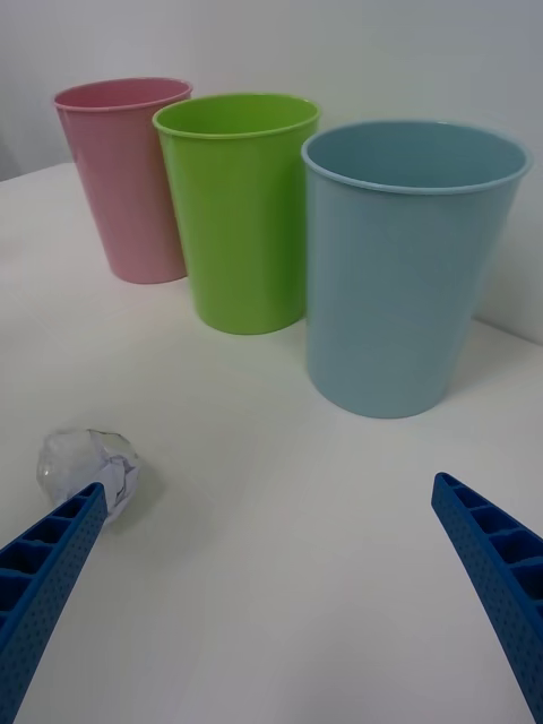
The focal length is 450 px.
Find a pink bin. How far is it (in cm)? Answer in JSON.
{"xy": [115, 149], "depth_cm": 49.5}
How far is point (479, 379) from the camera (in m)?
0.46
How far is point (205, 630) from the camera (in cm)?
29.8
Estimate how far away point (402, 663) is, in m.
0.28
